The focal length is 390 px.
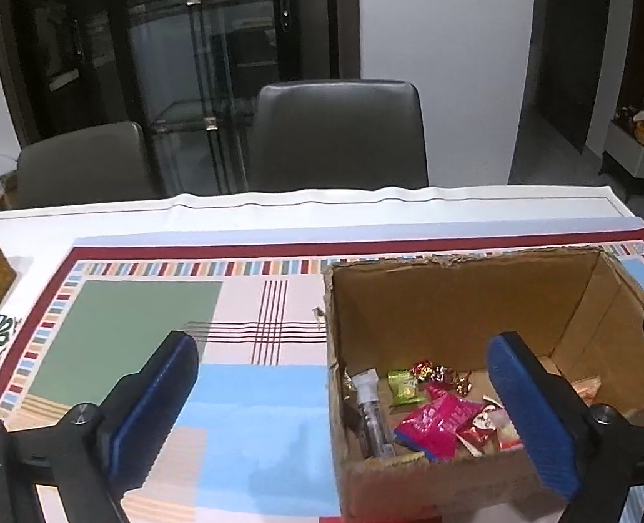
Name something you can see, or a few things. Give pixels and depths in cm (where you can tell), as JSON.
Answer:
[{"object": "green candy", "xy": [402, 386], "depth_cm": 32.1}, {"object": "pink packet", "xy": [438, 420], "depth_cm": 27.8}, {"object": "patterned tablecloth", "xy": [248, 404], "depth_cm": 34.1}, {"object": "small clear bottle", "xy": [373, 420]}, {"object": "open cardboard box", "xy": [473, 292], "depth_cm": 27.6}]

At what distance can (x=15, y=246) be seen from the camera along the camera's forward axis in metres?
0.560

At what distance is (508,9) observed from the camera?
939 mm

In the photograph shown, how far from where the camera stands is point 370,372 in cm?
33.0

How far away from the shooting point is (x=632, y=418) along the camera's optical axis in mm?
147

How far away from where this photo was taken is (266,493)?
274 millimetres

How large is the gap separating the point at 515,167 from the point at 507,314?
7.210 feet

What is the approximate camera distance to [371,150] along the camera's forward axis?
801mm

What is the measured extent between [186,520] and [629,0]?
2.809 metres

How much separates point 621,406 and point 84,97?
190.3 centimetres

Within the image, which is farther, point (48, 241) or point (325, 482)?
point (48, 241)

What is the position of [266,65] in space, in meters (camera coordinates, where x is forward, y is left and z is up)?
(1.248, 0.209, 0.703)

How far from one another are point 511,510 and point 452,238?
36.4 centimetres

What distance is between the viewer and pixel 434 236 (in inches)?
20.31

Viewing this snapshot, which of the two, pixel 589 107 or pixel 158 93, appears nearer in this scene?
pixel 158 93

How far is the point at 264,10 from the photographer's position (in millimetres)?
1106

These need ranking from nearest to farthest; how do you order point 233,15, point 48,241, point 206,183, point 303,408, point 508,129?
1. point 303,408
2. point 48,241
3. point 233,15
4. point 508,129
5. point 206,183

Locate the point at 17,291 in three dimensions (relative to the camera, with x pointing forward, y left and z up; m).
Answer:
(0.468, 0.484, -0.059)
